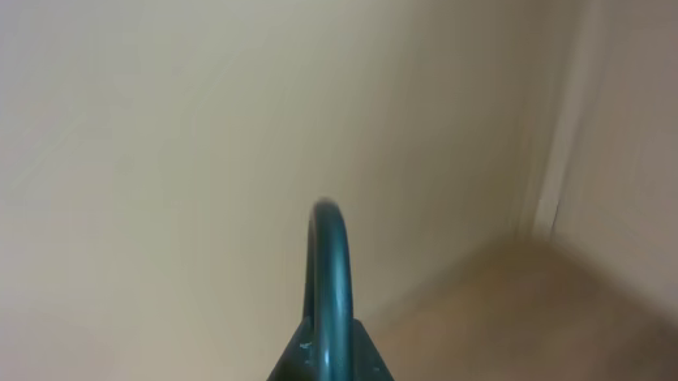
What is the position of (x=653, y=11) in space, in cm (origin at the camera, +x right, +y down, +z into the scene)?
(30.3, -17.3, 40.3)

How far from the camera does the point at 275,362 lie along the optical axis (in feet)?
1.758

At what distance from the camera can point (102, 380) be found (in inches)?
15.87

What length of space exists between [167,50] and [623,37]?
17.50 inches

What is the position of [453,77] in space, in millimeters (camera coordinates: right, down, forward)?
(116, -115, 428)

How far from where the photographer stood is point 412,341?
548 mm

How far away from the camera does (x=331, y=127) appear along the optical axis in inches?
15.21

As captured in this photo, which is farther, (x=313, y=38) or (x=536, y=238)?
(x=536, y=238)

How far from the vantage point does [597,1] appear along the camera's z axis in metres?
0.443

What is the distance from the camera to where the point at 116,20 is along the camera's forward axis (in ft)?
0.848

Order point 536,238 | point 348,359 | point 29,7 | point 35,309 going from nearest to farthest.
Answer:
point 348,359 → point 29,7 → point 35,309 → point 536,238

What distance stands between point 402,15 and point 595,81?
271 mm

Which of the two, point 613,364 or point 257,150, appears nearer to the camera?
point 257,150

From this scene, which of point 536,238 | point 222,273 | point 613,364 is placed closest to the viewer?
point 222,273

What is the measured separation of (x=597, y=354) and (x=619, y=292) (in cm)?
10.3

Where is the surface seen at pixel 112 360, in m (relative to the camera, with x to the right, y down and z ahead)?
(-0.214, 0.161, 0.398)

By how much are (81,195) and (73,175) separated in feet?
0.055

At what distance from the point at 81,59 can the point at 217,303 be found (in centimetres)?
26.1

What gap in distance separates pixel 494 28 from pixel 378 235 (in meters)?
0.255

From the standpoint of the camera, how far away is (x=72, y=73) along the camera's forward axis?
10.32 inches

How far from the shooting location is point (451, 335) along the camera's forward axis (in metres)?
0.546

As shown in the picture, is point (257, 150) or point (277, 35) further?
point (257, 150)

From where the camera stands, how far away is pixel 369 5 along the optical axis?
342 mm
